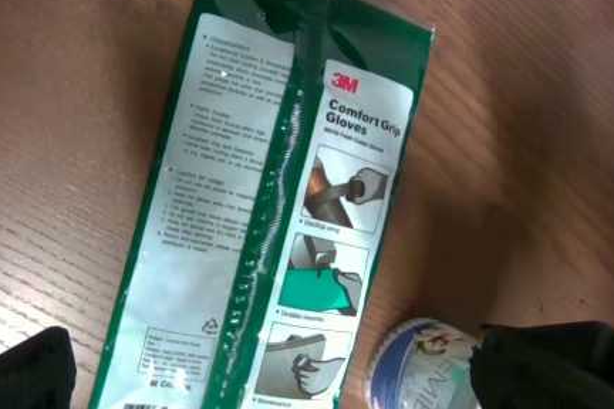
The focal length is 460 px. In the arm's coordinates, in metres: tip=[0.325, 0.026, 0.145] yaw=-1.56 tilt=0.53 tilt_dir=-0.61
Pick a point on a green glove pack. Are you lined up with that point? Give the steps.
Green glove pack: at (296, 88)
Where the gripper would land: (179, 248)
Offset right in the picture ≈ 0.059 m
Offset up in the picture ≈ 0.081 m
Picture right, in the arm's axes = (cos(yaw), sin(yaw)) = (cos(-1.56), sin(-1.56)) = (0.011, -1.000)
Picture up, in the arm's axes = (-sin(yaw), cos(yaw)) = (1.000, 0.011)
Move = offset right × picture right + offset up × picture up = 0.059 × (0.011, -1.000) + 0.081 × (1.000, 0.011) = (0.082, -0.058) m
New position = tip + move = (0.325, 0.026) + (0.082, -0.058) = (0.407, -0.032) m
Length of the move = √(0.082² + (-0.058)²) = 0.100 m
Lined up (within 0.02 m)? 0.100 ≥ 0.02, so no
